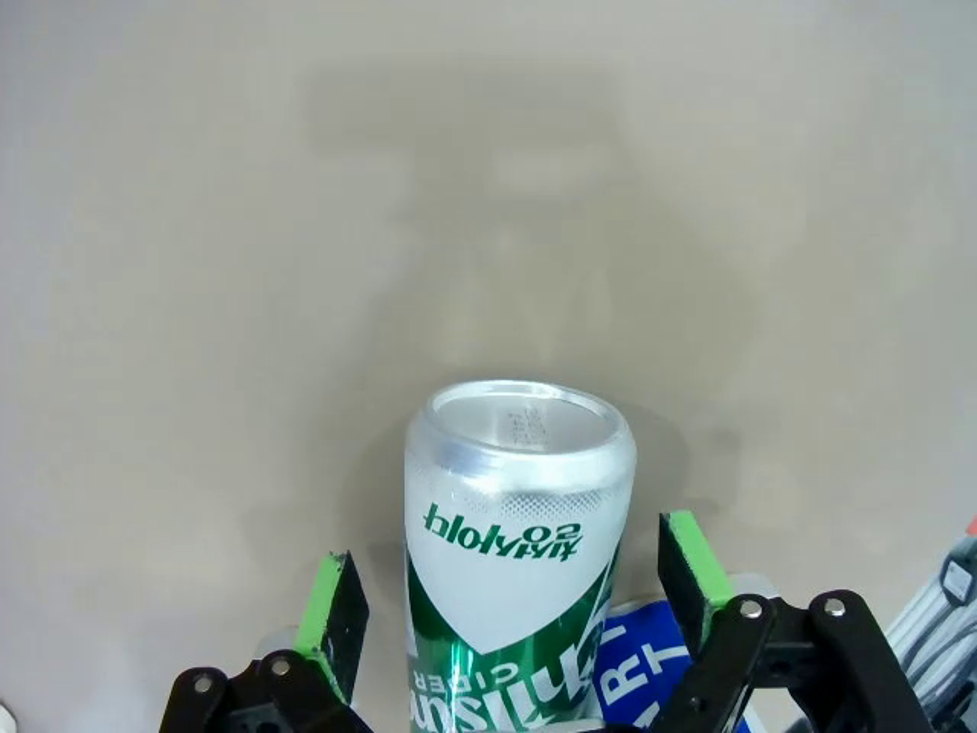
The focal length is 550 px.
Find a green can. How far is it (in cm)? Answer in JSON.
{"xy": [518, 521], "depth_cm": 10.2}
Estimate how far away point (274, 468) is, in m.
0.153
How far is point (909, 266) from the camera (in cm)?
15.5
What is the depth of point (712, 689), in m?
0.073
